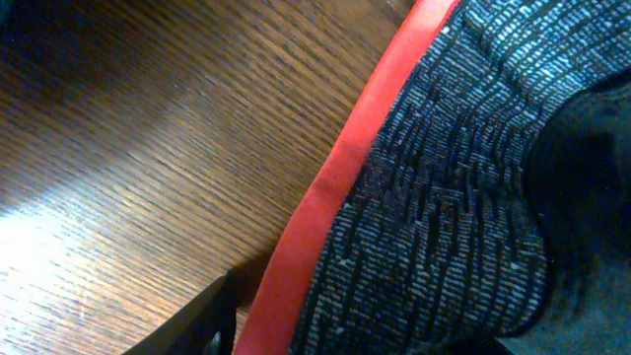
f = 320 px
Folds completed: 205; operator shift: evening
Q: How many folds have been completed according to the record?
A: According to the record, 205 folds have been completed.
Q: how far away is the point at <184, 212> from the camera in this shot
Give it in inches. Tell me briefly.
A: Somewhere near 3.5 inches.
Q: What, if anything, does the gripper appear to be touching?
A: The gripper appears to be touching a dark, textured fabric.
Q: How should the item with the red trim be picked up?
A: Pinch a fold and lift gently.
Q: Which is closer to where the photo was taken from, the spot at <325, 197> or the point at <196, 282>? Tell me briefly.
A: The spot at <325, 197>.
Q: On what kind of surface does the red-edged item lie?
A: It lies on a brown surface with a wood grain.
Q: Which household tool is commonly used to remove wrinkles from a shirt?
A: A clothes iron.
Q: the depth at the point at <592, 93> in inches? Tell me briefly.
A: Depth: 3.2 inches.
